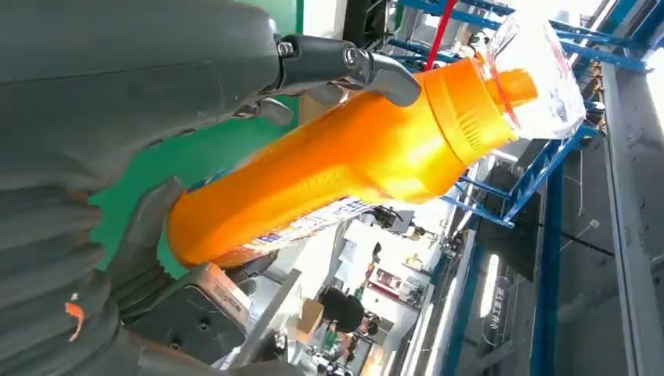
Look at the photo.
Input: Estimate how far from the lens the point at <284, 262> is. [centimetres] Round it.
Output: 132 cm
